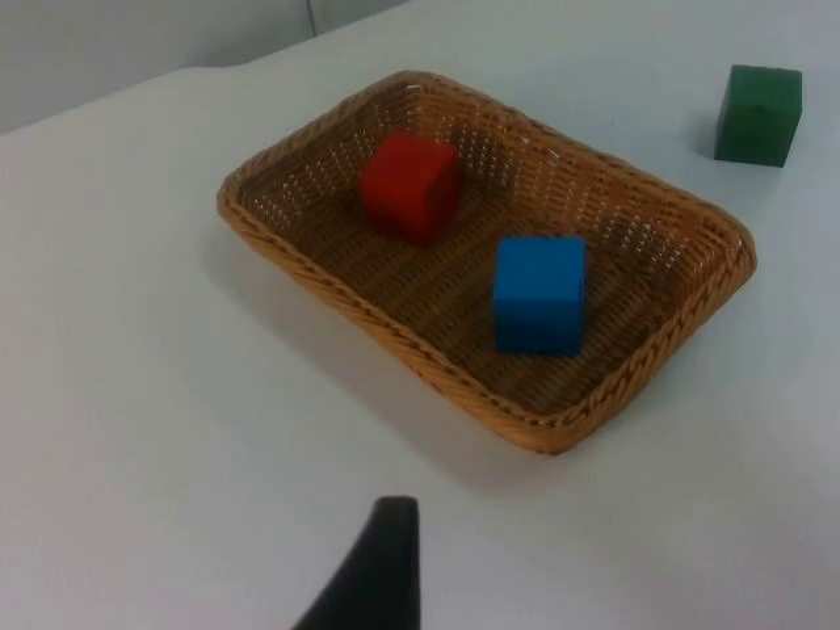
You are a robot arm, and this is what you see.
A sideways reach starts at the green cube near x=763, y=101 and ends at the blue cube near x=541, y=269. Which image direction is that, right or left?

left

If a line-scan sensor read this frame column by column starting from the right edge, which would it capture first, the red cube near x=410, y=183 or the blue cube near x=541, y=269?

the blue cube

In a y-up frame laid over the photo, is the y component of the offset vector from the blue cube near x=541, y=269 toward the green cube near x=763, y=101 negative or positive?

positive

Is the statement that the red cube near x=410, y=183 outsizes the wicker basket near x=670, y=255 in real life untrue?

yes

If the wicker basket near x=670, y=255 were laid flat and centered on top of the blue cube near x=541, y=269, would it overhang the edges?

yes

Nudging the wicker basket near x=670, y=255 so it sits further from the image's vertical centre line means moving it which way, right or left?

right

